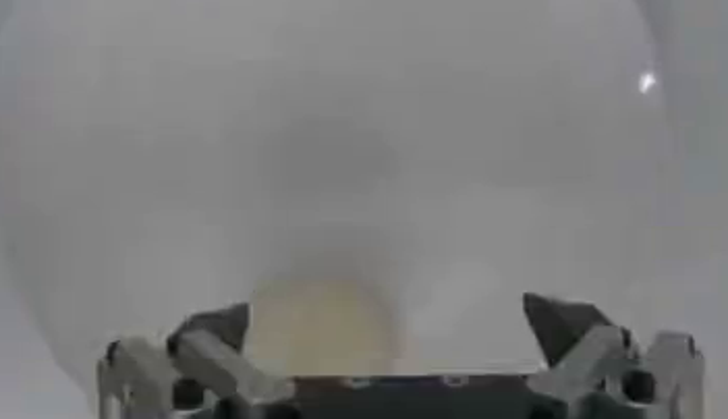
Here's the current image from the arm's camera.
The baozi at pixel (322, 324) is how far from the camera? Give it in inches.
about 13.1 in
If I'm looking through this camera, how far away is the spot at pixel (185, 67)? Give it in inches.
about 12.2 in
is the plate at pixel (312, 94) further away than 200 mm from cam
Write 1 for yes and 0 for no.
1
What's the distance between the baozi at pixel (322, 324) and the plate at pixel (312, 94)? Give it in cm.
about 11.0 cm
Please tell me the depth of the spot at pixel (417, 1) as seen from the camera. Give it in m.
about 0.322 m
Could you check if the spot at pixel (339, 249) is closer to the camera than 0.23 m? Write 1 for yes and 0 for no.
0
